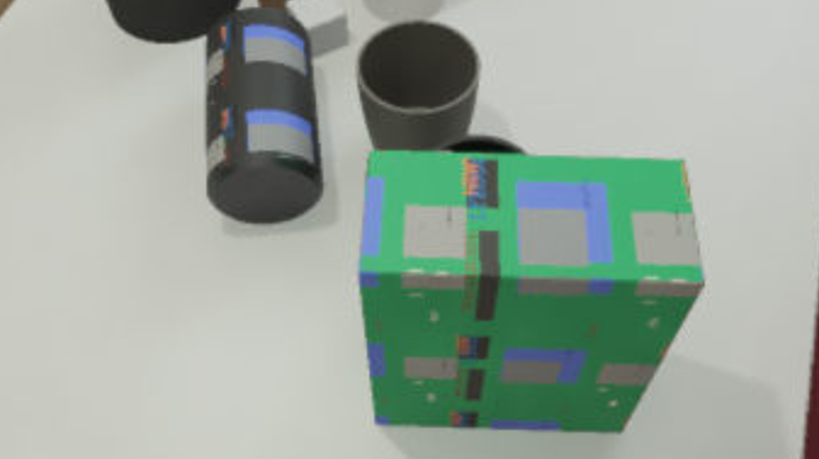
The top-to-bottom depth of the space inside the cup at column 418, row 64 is 6.9 cm.
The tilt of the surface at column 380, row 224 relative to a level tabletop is 0 degrees.
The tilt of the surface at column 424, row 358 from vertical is 0 degrees.
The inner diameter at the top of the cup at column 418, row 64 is 6.6 cm.
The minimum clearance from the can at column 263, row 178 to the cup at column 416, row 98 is 2.7 cm.
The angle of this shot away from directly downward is 32 degrees.
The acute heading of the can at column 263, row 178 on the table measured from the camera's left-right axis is 83 degrees.
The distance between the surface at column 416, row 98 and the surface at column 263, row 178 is 12.9 cm.
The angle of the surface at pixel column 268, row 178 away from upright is 1 degree.
